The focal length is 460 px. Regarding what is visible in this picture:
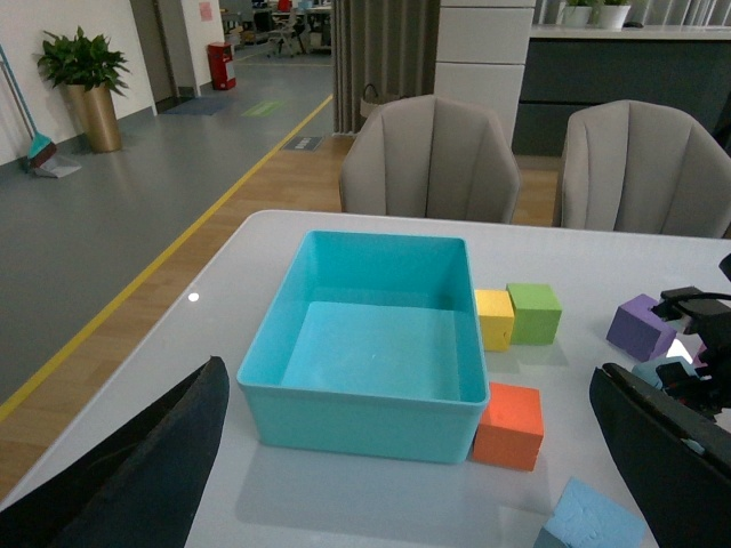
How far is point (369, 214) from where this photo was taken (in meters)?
1.049

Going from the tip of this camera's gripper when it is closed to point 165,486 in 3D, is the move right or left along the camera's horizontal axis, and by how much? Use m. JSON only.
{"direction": "left", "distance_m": 0.042}

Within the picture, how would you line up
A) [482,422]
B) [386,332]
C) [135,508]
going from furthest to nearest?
1. [386,332]
2. [482,422]
3. [135,508]

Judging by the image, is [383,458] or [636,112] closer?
[383,458]

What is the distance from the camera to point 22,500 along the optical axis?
62 millimetres

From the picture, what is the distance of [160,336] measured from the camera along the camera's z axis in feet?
2.150

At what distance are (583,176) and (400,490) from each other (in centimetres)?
84.4

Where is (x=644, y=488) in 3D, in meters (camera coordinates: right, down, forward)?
(0.052, 0.039, 0.084)

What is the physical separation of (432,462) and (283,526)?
160 mm

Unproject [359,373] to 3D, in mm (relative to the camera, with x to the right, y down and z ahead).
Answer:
(-7, 119, 581)

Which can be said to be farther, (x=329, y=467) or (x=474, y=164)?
(x=474, y=164)

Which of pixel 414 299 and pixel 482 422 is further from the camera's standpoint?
pixel 414 299

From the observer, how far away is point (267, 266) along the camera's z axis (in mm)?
819

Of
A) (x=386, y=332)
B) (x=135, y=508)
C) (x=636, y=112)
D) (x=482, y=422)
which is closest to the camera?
(x=135, y=508)

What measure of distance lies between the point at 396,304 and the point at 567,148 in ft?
2.004

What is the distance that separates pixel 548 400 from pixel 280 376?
0.326 m

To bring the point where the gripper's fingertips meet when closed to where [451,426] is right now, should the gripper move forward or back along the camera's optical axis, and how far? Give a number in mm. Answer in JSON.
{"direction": "forward", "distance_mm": 325}

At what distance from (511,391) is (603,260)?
49.7 cm

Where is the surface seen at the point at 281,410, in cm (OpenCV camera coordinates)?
(-8.1, 12.7, 44.4)

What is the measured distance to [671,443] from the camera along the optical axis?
77mm

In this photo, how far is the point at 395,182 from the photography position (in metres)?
1.036

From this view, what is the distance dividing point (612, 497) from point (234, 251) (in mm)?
704

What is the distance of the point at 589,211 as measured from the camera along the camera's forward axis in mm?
1042

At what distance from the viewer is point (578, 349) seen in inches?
24.35

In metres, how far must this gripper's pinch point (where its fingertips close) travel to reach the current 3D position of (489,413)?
0.381

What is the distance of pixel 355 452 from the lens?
1.558 ft

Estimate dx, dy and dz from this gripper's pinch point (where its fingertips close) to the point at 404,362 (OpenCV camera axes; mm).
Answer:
(43, 85, 494)
